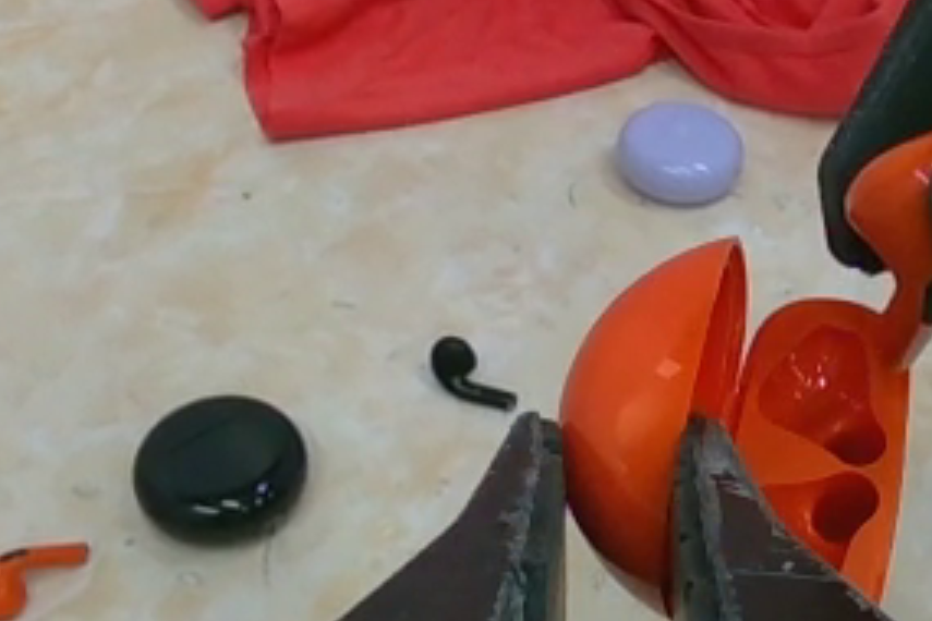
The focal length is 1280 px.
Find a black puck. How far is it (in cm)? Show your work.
Position in the image: (217, 465)
Edges: (135, 470), (305, 470)
Size in pixels = 305 - 135 = 170 px
Actual size ≈ 4.7 cm
Distance from the camera = focal length × actual size / size in pixels = 1280 × 4.7 / 170 = 35.4 cm
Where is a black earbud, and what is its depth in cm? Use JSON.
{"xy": [466, 370], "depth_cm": 41.6}
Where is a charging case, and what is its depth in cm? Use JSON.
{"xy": [815, 452], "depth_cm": 15.2}
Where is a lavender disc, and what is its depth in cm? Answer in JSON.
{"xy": [678, 148], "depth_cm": 49.0}
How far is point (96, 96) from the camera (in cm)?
51.7
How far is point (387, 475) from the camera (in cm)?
39.0
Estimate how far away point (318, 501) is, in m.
0.381
